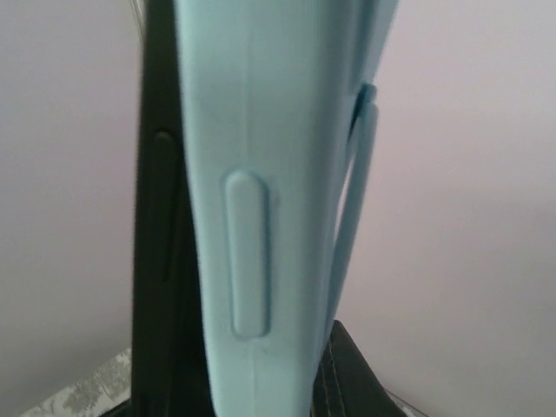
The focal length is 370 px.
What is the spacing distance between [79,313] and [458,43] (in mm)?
695

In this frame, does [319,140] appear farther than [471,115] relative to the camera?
No

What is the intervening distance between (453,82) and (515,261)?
0.169m

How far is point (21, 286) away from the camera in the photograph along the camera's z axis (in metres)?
0.594

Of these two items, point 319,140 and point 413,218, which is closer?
point 319,140

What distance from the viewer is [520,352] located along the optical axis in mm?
360

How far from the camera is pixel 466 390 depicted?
1.429ft

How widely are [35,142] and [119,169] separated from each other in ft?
0.428

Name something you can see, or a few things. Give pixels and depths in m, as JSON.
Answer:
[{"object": "case", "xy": [270, 174], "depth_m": 0.044}]

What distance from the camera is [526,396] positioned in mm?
376

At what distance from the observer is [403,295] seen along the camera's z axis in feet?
1.467

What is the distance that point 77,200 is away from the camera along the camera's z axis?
622 millimetres

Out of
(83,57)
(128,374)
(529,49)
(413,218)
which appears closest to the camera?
(529,49)

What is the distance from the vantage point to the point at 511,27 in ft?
0.875

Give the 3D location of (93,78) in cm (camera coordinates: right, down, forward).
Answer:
(-29.1, -20.5, 59.8)

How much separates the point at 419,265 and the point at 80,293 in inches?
22.33

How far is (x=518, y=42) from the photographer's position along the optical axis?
0.266 meters

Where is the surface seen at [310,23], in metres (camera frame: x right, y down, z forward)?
(0.003, -0.020, 0.040)
